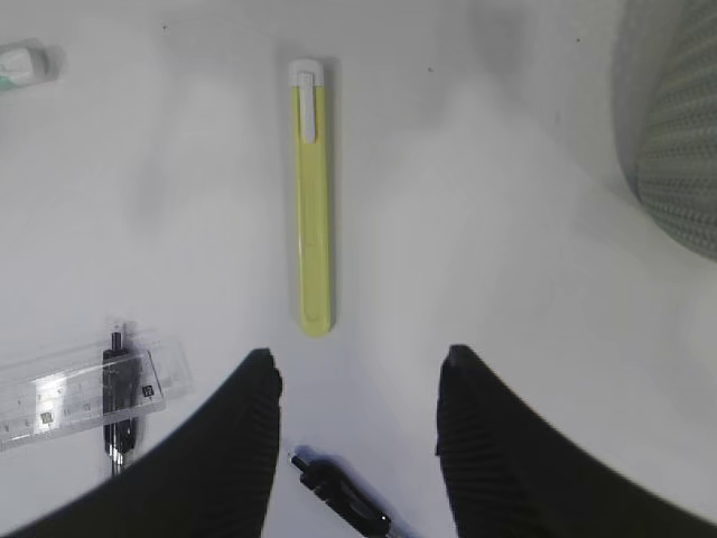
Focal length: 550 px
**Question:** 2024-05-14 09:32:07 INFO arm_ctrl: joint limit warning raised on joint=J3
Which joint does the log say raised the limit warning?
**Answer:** J3

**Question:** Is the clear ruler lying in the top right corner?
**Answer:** No, it's at the lower left.

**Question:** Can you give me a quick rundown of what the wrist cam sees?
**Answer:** A pale tabletop with a slim yellow item with a white end near the middle, and a clear ruler lying over a dark pen-like item at lower left. Another dark pen-like item is at the bottom between two black gripper fingers. A rounded grey textured object is at the upper right, and part of a small whitish item shows at the upper left.

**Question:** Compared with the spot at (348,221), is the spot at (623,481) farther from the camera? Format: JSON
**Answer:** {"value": false}

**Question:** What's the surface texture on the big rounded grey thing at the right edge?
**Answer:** A woven or knitted-looking texture.

